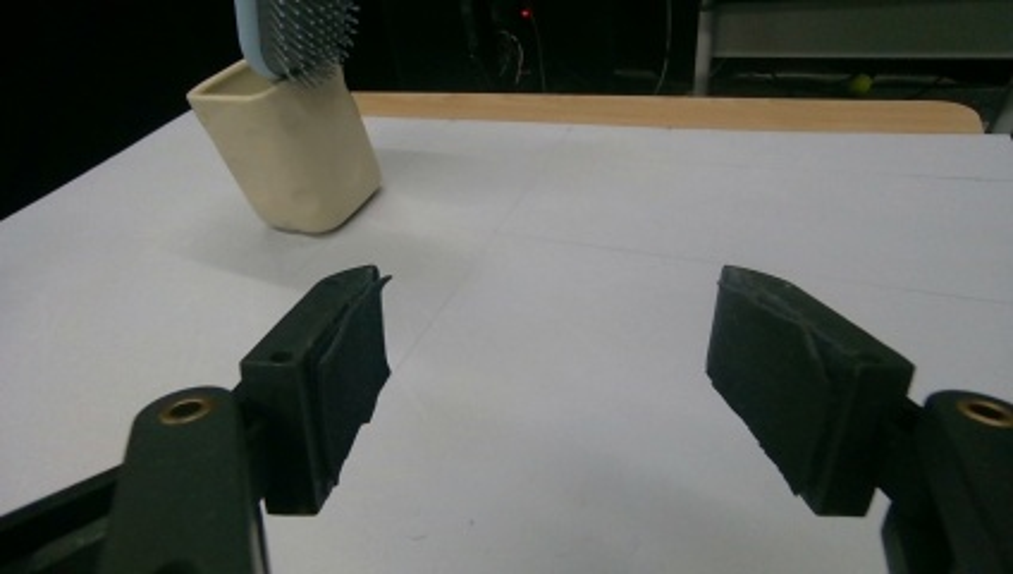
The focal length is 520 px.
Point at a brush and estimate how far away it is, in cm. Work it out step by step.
Position in the image: (297, 32)
Endpoints: (240, 43), (350, 43)
Size in the image = 350 - 240 = 110 px
True size ≈ 6.3 cm
Distance from the camera = focal length × true size / size in the image = 520 × 6.3 / 110 = 29.8 cm
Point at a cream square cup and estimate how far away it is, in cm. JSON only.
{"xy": [285, 130], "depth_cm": 32.1}
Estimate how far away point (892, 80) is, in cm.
163.7
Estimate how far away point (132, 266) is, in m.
0.399
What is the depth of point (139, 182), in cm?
51.4
